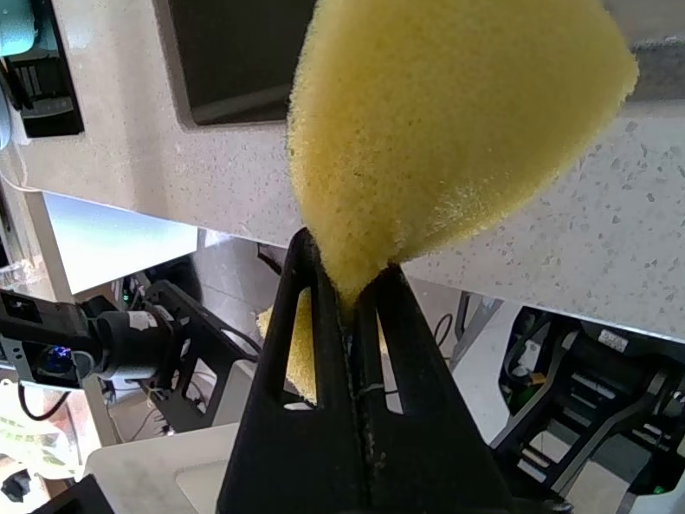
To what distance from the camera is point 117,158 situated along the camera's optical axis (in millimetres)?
689

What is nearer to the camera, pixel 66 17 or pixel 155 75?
pixel 155 75

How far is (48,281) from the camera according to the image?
122.9 cm

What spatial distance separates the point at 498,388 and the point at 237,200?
2.792 feet

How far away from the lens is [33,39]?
739mm

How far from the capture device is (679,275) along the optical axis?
25.5 cm

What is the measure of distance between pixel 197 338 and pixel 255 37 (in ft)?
1.186

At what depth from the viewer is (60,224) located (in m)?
1.260

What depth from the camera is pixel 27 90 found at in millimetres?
922

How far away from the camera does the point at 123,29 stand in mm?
572

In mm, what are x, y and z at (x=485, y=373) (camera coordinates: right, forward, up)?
(294, 1193, -242)

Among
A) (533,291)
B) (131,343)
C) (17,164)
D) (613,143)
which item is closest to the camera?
(613,143)

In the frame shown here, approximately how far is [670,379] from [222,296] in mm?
1967

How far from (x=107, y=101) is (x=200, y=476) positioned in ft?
1.544

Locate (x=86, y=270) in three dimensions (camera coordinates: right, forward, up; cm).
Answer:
(-64.2, 133.3, -3.2)

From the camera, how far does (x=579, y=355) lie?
1.047 m

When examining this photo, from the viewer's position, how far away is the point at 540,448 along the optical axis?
3.220 ft

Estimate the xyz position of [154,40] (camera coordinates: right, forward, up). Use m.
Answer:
(-0.185, 0.533, 0.213)

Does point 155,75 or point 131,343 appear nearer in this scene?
point 155,75

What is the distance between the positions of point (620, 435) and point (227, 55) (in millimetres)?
1027

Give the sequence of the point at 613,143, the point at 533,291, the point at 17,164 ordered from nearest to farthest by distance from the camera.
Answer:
the point at 613,143, the point at 533,291, the point at 17,164

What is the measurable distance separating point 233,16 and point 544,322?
79.9cm

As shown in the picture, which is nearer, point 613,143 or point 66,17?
point 613,143
